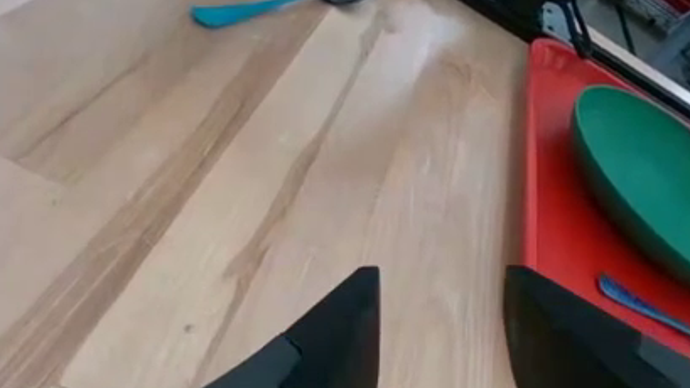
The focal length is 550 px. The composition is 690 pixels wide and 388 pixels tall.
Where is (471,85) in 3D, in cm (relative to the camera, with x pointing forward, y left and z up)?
(49.1, -11.7, 10.0)

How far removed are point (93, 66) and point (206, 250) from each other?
0.131 metres

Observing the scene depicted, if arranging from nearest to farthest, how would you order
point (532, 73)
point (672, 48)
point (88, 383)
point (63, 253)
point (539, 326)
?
point (539, 326) → point (88, 383) → point (63, 253) → point (532, 73) → point (672, 48)

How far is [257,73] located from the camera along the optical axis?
37.0 cm

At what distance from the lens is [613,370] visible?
0.062 meters

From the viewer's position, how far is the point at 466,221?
363 millimetres

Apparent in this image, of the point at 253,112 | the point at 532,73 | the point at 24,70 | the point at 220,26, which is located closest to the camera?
the point at 24,70

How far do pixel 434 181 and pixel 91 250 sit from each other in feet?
0.718

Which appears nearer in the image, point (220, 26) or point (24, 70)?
point (24, 70)

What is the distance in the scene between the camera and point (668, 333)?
1.231ft

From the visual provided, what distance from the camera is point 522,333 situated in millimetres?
90

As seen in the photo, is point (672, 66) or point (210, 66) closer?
point (210, 66)

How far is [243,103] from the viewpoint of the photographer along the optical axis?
345mm

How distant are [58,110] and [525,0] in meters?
0.502

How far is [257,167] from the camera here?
31.5 centimetres

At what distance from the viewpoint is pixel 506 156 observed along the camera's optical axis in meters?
0.438

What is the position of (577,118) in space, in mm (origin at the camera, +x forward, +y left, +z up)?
(443, -196, 63)

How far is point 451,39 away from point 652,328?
1.038ft

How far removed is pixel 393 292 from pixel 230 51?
19.7cm

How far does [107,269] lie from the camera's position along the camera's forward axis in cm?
24.2

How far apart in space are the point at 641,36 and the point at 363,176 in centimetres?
379.6

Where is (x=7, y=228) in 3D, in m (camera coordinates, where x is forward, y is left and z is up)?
(0.235, 0.139, -0.014)

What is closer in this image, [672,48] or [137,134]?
[137,134]
